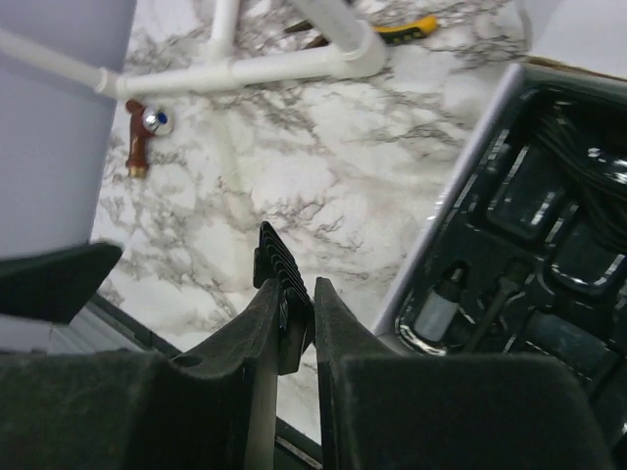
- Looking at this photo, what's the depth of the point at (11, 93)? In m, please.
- The z-distance from the camera to the point at (11, 93) is 0.508 m.
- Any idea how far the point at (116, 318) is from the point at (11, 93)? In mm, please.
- The segment joining the point at (116, 318) and the point at (11, 93) has a length of 335 mm.
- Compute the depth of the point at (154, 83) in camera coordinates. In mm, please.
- The point at (154, 83) sits 481 mm from the camera.
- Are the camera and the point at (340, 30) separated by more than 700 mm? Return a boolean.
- False
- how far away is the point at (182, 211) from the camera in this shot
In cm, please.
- From the lens, the point at (182, 211) is about 48.3 cm away.
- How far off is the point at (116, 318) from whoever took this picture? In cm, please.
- The point at (116, 318) lies at roughly 55.4 cm from the camera.
